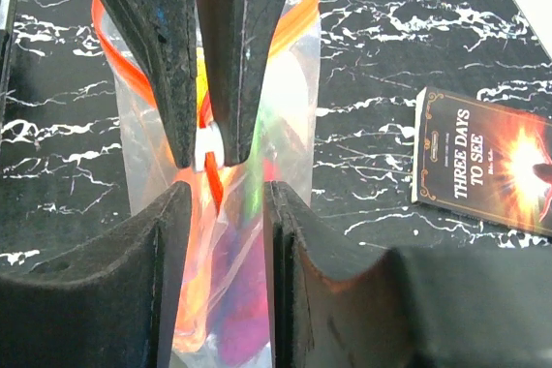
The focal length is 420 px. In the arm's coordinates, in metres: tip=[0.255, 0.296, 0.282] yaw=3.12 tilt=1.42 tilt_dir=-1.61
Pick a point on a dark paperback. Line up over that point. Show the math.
Dark paperback: at (506, 164)
Spot straight below the gripper: (226, 188)
Offset right in the picture ≈ 0.334 m
Offset up in the picture ≈ 0.153 m
Picture right, in the arm's axes = (cos(yaw), sin(yaw)) = (cos(3.12), sin(3.12)) = (-1.000, 0.022)
Picture up, in the arm's axes = (-sin(yaw), cos(yaw)) = (-0.022, -1.000)
Move = offset right × picture right + offset up × picture up = 0.334 × (-1.000, 0.022) + 0.153 × (-0.022, -1.000) = (-0.337, -0.146) m
New position = tip + move = (0.255, 0.296) + (-0.337, -0.146) = (-0.082, 0.150) m
Length of the move = √((-0.337)² + (-0.146)²) = 0.367 m
Lined up before moving (within 0.02 m)? 0.367 ≥ 0.02, so no
